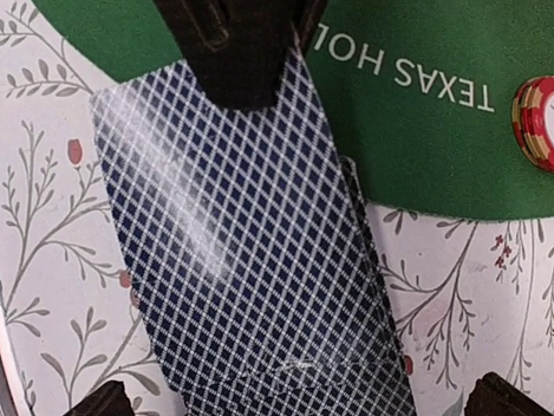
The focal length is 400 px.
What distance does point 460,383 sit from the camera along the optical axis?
135mm

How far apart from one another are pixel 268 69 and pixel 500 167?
0.344 ft

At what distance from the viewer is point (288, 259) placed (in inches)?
3.83

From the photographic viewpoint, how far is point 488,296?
13.7 centimetres

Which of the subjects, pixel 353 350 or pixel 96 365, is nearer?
pixel 353 350

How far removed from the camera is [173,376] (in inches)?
3.97

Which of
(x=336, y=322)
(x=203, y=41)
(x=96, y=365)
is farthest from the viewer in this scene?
(x=96, y=365)

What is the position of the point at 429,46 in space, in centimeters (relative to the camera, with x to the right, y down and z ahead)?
(5.6, -6.0, 13.4)

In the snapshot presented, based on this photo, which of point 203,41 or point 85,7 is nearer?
point 203,41

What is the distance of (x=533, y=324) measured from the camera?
13.9cm

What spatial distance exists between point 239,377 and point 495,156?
4.65 inches

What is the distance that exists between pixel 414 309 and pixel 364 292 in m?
0.05

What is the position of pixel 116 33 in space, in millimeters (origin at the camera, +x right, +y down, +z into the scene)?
(-56, -59, 122)

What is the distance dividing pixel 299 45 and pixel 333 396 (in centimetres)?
9.0

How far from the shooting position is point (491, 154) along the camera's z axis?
0.14 meters

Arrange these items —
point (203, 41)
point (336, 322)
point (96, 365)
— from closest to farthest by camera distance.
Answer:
point (203, 41)
point (336, 322)
point (96, 365)

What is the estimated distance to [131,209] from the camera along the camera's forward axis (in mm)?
97

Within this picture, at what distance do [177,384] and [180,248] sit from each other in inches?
1.51

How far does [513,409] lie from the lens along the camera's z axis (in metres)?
0.07

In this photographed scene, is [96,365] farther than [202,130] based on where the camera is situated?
Yes

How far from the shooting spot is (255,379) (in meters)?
0.10

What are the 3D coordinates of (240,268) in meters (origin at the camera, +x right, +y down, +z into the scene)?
(-0.009, 0.015, 0.098)

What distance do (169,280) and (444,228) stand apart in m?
0.10
